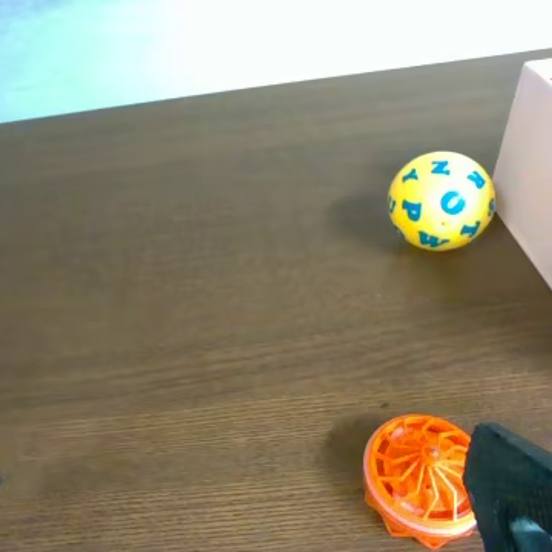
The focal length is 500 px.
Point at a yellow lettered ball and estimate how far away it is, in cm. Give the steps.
Pixel: (442, 192)
Opposite edges: (390, 201), (494, 201)
Apparent size = 494 - 390 = 104 px
Real size: about 6.2 cm
Distance = focal length * real size / apparent size = 500 * 6.2 / 104 = 29.8 cm
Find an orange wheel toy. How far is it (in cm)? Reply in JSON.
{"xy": [419, 445], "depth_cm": 22.0}
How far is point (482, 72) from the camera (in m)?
0.550
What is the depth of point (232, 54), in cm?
56.8
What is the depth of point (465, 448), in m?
0.215
